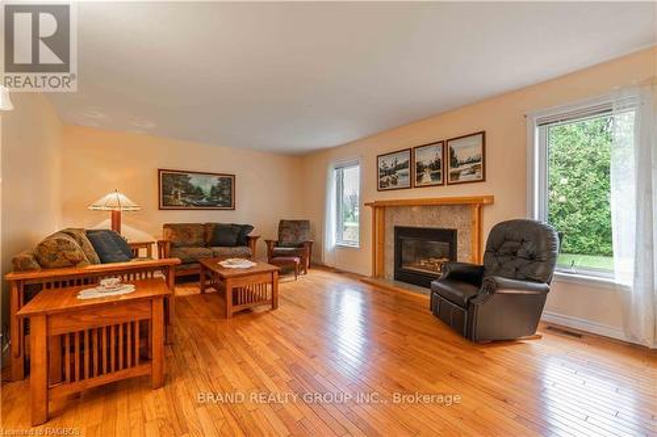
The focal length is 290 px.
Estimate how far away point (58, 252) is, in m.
2.08
